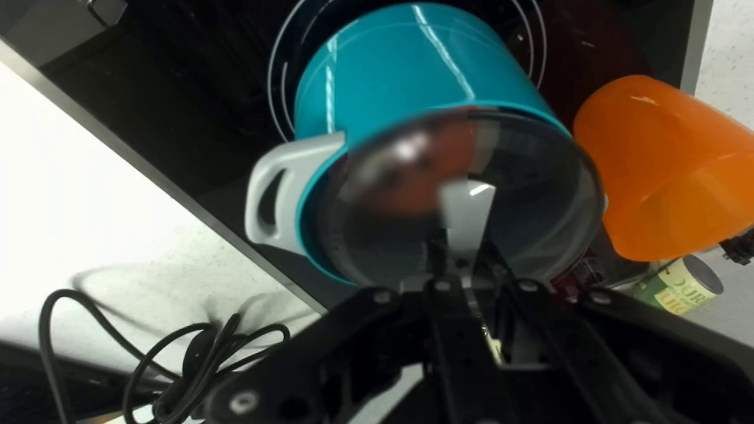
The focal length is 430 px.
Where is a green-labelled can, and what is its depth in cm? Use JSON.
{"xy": [684, 284], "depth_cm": 38.8}
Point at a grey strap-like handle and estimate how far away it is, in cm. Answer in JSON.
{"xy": [297, 158], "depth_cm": 14.1}
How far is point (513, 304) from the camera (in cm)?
11.8
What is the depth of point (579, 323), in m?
0.101
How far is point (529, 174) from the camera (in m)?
0.148
